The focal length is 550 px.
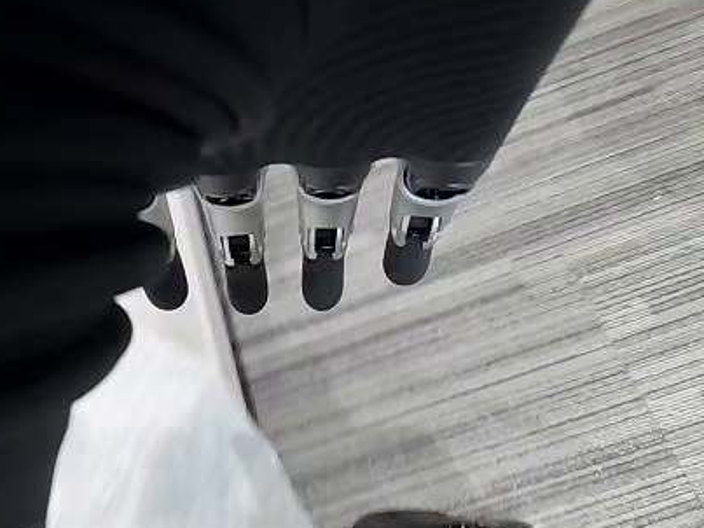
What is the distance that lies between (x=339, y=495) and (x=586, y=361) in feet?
1.044

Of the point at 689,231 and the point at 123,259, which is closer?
the point at 123,259

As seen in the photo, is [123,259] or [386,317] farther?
[386,317]

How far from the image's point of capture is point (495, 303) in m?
0.674

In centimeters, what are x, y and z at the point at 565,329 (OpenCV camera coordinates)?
(24.0, 7.7, 65.9)

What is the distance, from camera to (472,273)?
0.686 metres

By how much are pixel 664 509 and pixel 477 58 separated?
2.211 ft

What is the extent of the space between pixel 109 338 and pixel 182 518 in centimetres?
19.1

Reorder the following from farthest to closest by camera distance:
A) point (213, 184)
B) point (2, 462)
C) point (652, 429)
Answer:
1. point (652, 429)
2. point (213, 184)
3. point (2, 462)

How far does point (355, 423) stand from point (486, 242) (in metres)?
0.270

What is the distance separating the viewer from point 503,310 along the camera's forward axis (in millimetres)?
670

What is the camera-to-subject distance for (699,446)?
0.615 meters

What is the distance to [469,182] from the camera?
126 millimetres

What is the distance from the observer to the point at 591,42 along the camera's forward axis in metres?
0.758

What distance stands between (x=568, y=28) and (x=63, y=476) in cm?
23.6

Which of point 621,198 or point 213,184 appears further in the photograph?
point 621,198

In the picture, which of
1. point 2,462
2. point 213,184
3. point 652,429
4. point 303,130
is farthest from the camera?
point 652,429

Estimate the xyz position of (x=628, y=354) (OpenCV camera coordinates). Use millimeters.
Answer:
(302, 102, 646)

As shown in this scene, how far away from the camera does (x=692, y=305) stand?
25.81 inches

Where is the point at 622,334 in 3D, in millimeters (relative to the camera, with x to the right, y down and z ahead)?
(298, 81, 652)

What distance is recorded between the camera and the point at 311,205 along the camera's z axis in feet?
0.495

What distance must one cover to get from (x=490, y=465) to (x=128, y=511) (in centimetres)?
49.4

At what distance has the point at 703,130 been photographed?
2.345 feet
